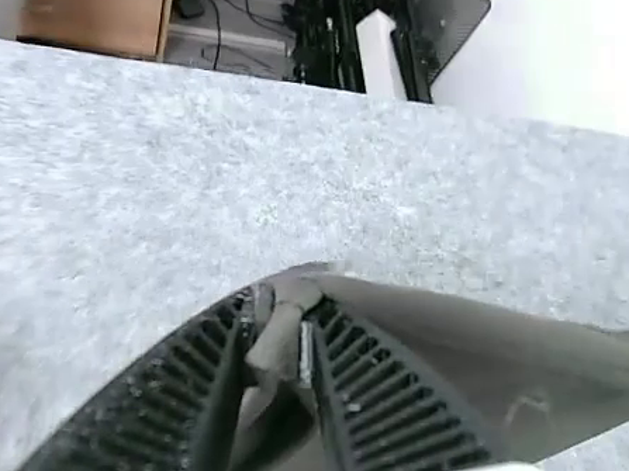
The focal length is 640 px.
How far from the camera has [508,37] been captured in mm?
1025

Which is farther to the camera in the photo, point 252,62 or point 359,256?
point 252,62

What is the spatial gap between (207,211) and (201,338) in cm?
35.8

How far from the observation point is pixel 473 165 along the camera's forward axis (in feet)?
1.778

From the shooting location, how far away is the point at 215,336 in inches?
4.64

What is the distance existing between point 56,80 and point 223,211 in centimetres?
17.2

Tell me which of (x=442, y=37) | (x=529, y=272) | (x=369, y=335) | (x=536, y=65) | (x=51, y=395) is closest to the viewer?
(x=369, y=335)

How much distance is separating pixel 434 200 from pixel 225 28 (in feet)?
3.625

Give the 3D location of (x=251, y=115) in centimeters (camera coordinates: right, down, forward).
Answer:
(-5.2, -9.8, 51.7)

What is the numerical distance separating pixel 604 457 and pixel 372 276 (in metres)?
0.190

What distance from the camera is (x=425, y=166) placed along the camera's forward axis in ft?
1.741

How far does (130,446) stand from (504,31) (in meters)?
1.071

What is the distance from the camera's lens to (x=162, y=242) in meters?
0.445

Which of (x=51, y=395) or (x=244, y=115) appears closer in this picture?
(x=51, y=395)

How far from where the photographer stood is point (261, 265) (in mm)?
452

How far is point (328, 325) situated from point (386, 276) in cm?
35.0

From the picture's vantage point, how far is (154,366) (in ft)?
0.339

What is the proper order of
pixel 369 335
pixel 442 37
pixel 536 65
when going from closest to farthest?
pixel 369 335
pixel 536 65
pixel 442 37

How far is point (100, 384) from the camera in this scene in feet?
1.283

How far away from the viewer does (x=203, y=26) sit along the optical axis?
4.791ft

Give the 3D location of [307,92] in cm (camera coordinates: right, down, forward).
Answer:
(-0.6, -12.4, 54.4)

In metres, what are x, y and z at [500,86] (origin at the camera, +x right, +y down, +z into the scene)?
(0.306, -0.246, 1.048)

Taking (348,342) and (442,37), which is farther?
(442,37)
